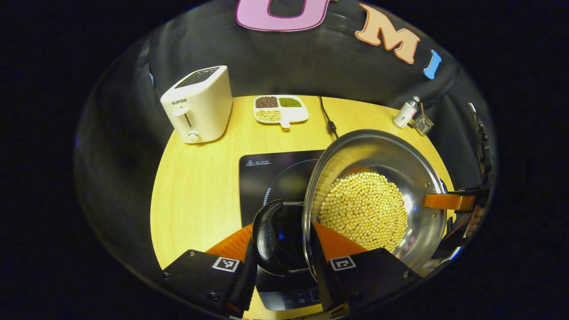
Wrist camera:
Quick check: how far is the round wooden table at [196, 191] from pixel [322, 67]? 542mm
How far from the black induction cooktop at [267, 178] is the white toaster at [198, 104]? 204mm
Need depth of the steel pot at [382, 151] from the camera. 188mm
What distance separates the white toaster at [198, 104] from the camera? 214mm
